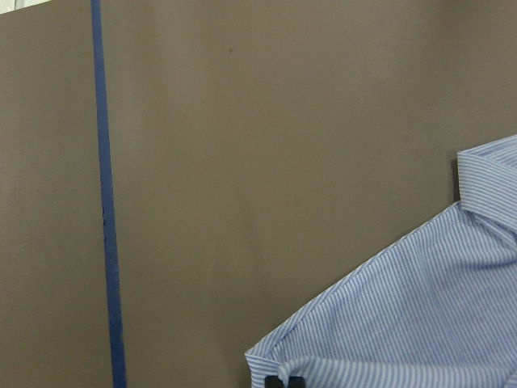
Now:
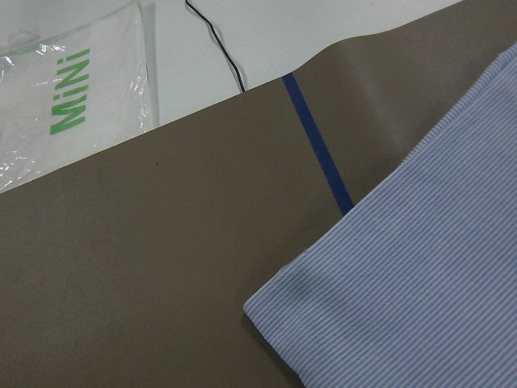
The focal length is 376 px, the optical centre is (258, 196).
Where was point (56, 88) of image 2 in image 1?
out of view
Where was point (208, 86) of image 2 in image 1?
out of view
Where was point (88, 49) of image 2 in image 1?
out of view
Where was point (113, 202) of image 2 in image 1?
out of view
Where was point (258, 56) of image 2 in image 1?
out of view
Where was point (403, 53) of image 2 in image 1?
out of view
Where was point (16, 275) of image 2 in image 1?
out of view
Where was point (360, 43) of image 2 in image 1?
out of view
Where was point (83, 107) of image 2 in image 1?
out of view
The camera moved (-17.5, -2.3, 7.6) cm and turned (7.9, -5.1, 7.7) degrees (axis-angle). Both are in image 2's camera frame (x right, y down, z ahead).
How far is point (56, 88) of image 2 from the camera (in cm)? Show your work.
Match in image 1: out of view, so can't triangulate
Depth by eye ≈ 57.2 cm
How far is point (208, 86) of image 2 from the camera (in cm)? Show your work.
Match in image 1: out of view, so can't triangulate
Depth by eye ≈ 49.4 cm
